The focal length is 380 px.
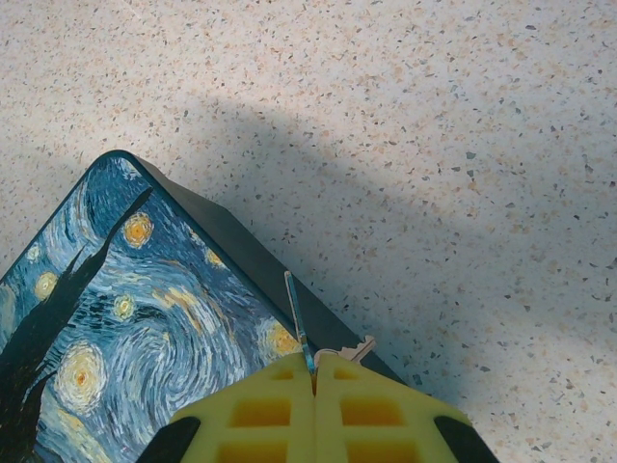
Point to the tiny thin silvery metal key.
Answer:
[298, 321]

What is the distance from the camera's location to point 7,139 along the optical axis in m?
0.29

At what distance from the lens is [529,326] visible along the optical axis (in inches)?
6.14

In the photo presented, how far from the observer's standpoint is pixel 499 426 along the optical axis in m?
0.15

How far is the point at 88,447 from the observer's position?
12.4 cm

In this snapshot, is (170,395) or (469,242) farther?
(469,242)

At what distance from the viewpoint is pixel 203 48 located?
0.801 feet

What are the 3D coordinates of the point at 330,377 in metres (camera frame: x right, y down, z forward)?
(0.004, 0.030, 0.078)

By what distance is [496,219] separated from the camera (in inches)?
6.63

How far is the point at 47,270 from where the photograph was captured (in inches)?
5.75

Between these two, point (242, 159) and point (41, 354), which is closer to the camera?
point (41, 354)

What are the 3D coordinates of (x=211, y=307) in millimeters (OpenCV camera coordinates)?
(-31, 22, 117)

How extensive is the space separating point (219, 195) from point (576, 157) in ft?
0.58

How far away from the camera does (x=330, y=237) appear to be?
0.19m

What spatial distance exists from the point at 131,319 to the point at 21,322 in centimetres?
5.4

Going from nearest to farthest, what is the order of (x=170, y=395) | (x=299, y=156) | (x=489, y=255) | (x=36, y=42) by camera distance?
(x=170, y=395), (x=489, y=255), (x=299, y=156), (x=36, y=42)

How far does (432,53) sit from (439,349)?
5.79 inches

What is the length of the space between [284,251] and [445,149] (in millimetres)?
94
